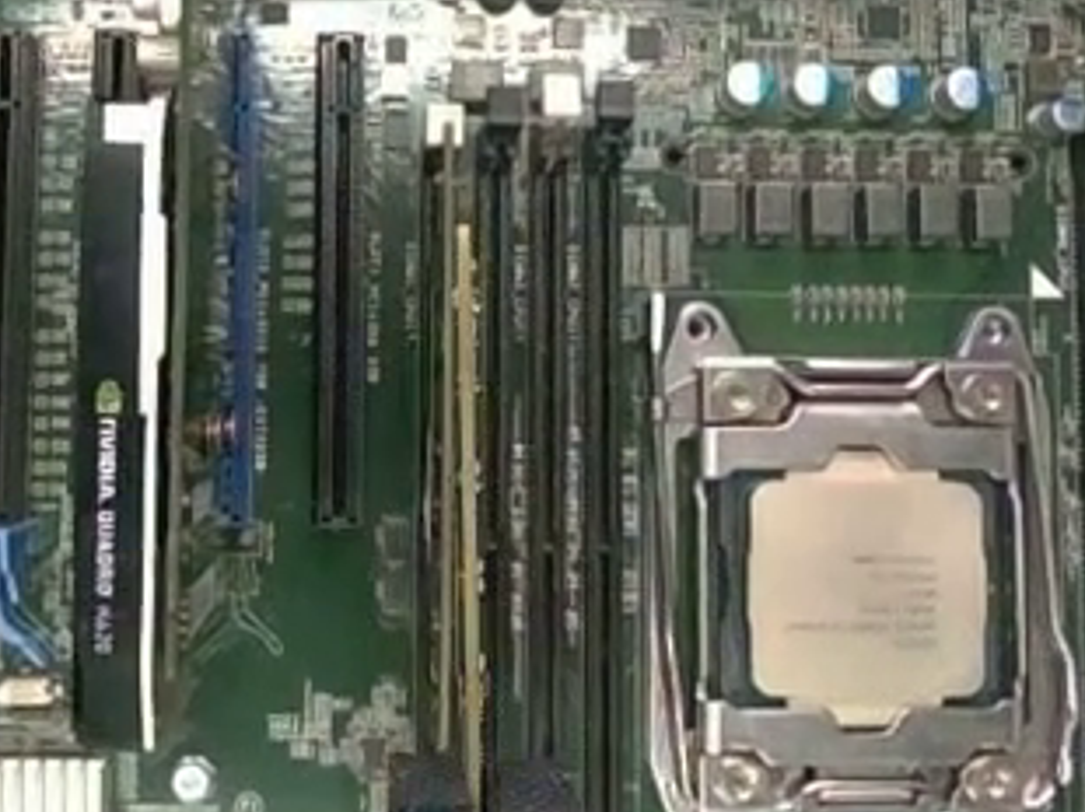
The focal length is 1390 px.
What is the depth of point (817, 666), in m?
0.248
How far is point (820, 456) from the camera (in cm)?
25.2
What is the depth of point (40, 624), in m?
0.251
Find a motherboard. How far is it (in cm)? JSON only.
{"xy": [267, 323], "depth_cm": 25.7}
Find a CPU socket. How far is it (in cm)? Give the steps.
Location: (852, 593)
Endpoints: (641, 585), (1058, 580)
Apparent span = √((1058 − 641)² + (585 − 580)²) = 417 px
True span ≈ 7.7 cm
Depth = focal length × true span / apparent span = 1390 × 7.7 / 417 = 25.7 cm
